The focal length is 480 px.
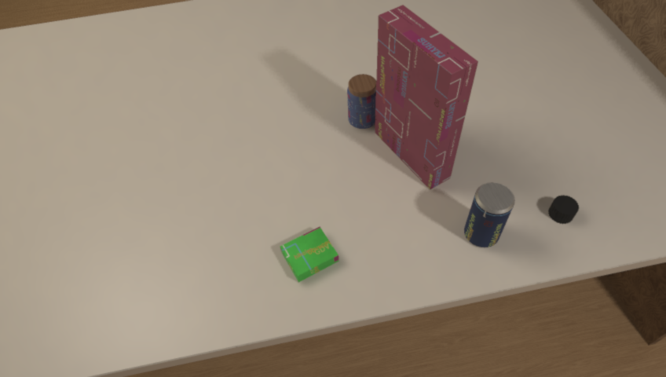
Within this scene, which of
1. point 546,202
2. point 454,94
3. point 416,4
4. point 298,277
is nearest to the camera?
point 454,94

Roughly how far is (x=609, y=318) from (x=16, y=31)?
6.408 ft

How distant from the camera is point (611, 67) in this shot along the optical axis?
1.17 metres

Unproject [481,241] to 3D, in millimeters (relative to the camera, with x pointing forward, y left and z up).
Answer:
(869, -272, -97)

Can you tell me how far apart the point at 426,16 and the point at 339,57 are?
296 millimetres

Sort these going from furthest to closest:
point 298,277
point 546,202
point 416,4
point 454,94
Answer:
point 416,4
point 546,202
point 298,277
point 454,94

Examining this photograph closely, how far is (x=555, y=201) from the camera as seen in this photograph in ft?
2.97

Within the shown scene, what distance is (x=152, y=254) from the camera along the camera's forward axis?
91.7cm

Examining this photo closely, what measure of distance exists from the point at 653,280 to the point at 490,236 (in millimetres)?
771

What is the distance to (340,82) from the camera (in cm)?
118.6

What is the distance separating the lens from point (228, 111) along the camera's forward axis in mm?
1144

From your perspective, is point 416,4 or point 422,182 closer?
point 422,182

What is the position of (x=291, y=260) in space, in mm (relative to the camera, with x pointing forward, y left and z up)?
(865, 75, -131)

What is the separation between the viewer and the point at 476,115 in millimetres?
1096

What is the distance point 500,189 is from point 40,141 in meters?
1.02

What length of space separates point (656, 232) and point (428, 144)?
457mm

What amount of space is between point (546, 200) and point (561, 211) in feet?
0.19

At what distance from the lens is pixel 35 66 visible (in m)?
1.29

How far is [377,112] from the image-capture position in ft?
3.35

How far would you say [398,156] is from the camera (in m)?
1.03

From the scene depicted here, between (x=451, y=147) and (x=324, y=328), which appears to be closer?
(x=324, y=328)

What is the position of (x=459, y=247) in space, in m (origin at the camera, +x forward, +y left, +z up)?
(0.892, -0.238, -0.111)
